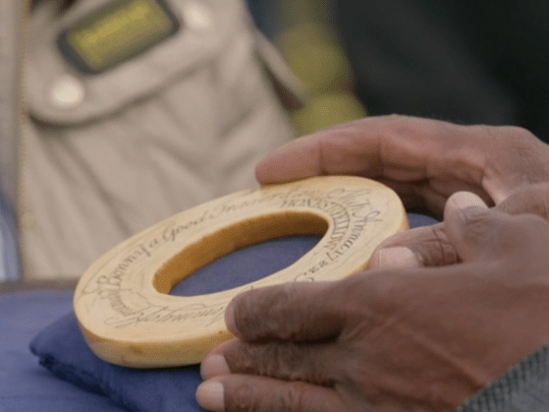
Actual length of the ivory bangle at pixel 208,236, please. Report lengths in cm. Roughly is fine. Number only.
13

